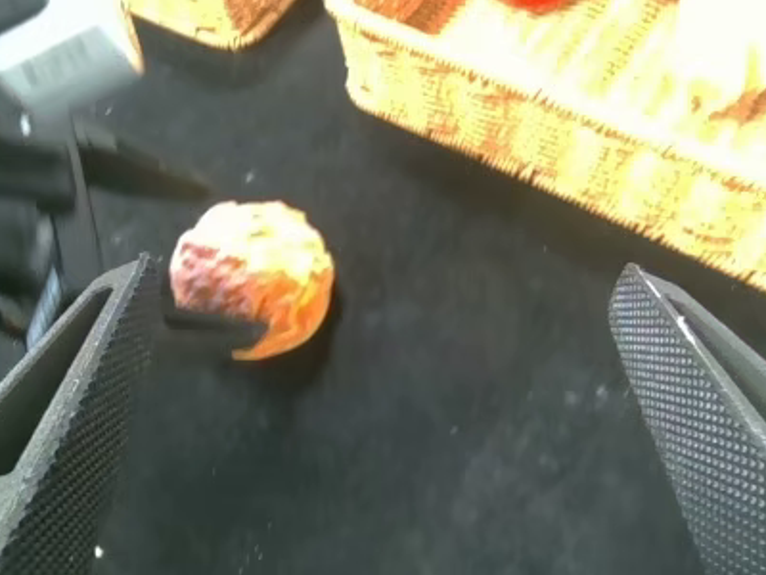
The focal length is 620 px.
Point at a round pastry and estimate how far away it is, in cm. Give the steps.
Location: (251, 267)
Edge pixels: (200, 221), (315, 328)
Span in pixels = sqrt((315 - 200)**2 + (328 - 221)**2) = 157 px
Physical span ~ 7.2 cm
Depth = focal length * physical span / span in pixels = 620 * 7.2 / 157 = 28.4 cm
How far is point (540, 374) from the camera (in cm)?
28.1
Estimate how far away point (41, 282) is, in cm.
21.0
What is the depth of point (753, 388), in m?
0.094
